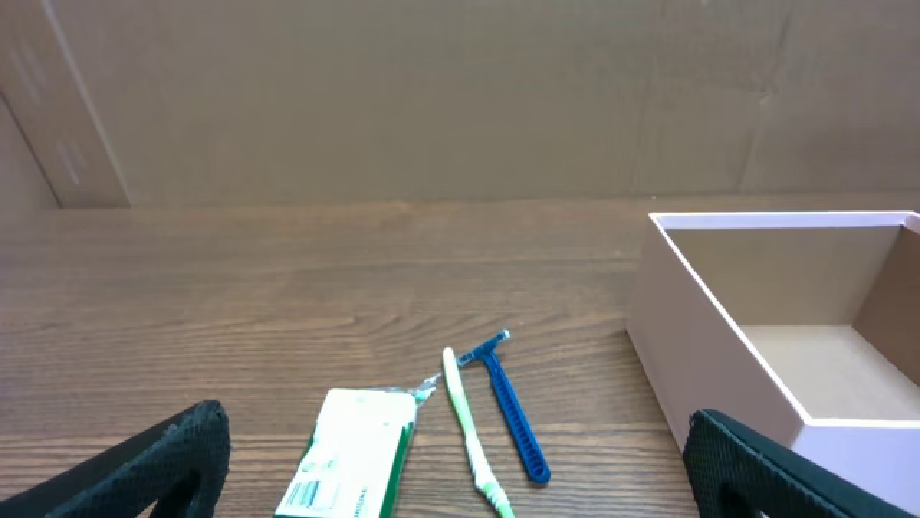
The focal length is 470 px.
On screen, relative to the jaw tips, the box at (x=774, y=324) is higher.
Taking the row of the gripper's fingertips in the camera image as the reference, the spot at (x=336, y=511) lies below it.
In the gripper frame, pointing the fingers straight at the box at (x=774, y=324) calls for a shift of 26 cm to the right and 14 cm down.
